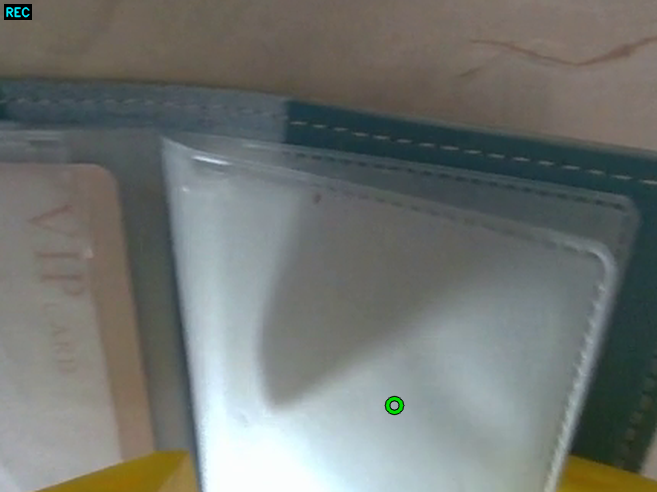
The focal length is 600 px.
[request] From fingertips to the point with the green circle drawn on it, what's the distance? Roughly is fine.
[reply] 2 cm
